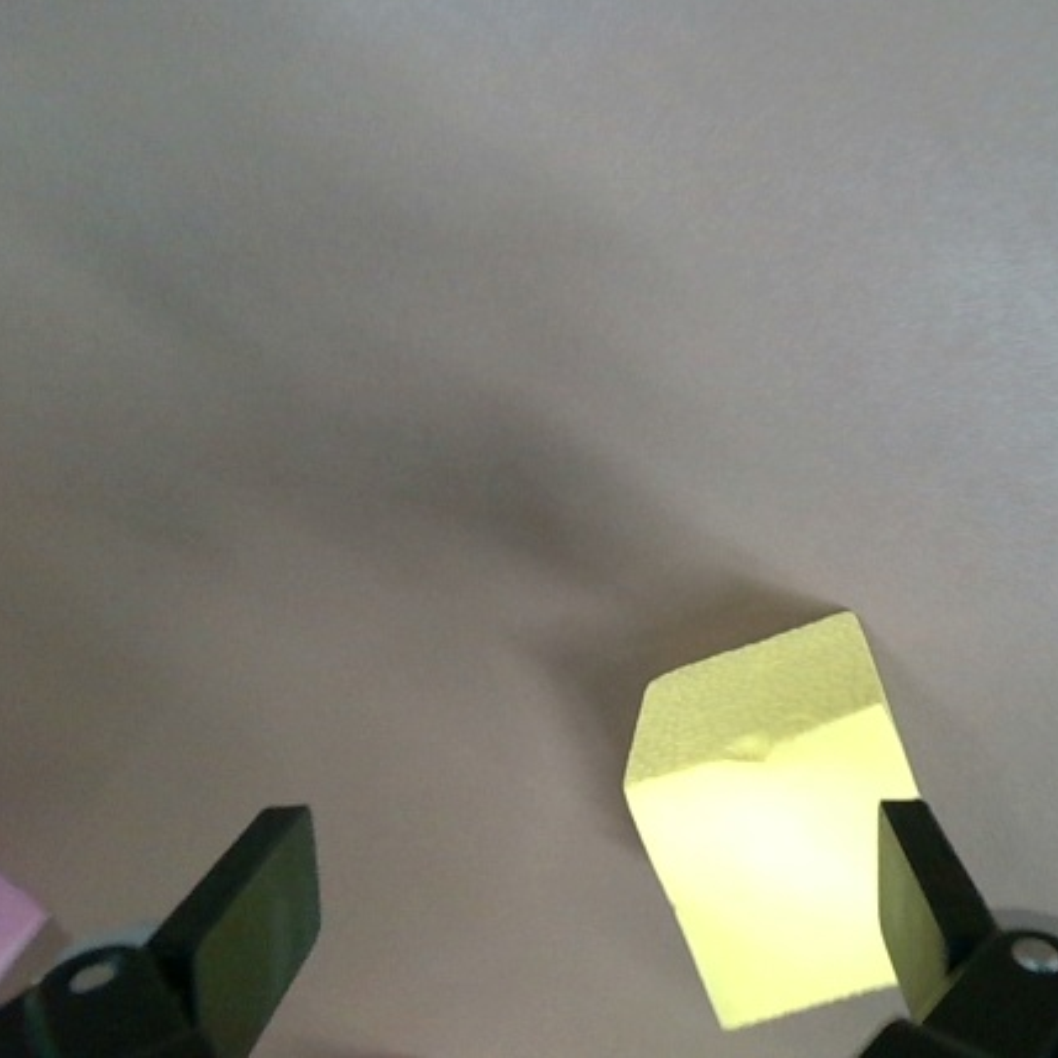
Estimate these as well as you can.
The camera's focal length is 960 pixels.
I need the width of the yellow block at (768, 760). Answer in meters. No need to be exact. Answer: 0.06
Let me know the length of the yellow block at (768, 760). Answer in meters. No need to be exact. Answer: 0.08
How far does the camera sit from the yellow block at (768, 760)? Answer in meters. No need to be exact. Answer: 0.20
